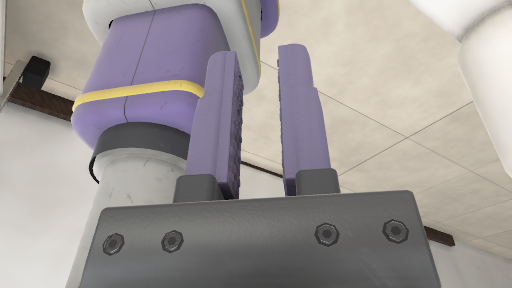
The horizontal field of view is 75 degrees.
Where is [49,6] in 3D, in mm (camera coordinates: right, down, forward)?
(-721, -480, 1171)

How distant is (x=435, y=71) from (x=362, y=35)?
1.258 feet

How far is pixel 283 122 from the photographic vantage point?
98 millimetres

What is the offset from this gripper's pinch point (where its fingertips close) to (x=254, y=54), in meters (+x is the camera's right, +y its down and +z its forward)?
(-0.004, -0.096, 0.344)

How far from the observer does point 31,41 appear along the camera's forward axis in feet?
4.26

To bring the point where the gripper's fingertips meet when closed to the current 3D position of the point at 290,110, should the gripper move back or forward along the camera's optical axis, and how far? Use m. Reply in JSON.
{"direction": "back", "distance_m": 0.027}

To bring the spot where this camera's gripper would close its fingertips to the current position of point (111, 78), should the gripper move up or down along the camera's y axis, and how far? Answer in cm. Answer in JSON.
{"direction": "up", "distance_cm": 3.8}

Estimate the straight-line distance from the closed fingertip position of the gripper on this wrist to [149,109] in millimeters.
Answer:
210

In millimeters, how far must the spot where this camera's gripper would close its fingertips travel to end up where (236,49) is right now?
336

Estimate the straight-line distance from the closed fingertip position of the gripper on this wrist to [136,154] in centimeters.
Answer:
21.9

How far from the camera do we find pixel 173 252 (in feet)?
0.22

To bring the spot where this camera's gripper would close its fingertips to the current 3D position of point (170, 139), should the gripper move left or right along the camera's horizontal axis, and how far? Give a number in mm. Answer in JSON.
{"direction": "left", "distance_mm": 82}

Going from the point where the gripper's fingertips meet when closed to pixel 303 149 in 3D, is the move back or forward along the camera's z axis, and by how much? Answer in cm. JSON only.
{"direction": "back", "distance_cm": 3.7}

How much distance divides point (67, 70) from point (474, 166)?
2.21 m

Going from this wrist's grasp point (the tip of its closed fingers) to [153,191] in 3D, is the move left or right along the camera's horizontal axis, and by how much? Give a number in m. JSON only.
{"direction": "left", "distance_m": 0.092}

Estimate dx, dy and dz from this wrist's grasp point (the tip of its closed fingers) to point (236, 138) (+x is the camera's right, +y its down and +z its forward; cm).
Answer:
(-0.8, 2.8, -2.2)

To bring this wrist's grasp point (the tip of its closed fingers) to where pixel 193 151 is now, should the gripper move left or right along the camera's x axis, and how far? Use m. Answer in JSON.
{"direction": "left", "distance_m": 0.019}

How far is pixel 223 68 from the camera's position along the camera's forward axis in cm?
11.5

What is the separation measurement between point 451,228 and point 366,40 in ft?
7.35

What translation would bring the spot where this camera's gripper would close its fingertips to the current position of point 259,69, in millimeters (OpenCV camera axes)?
(4, -83, 381)
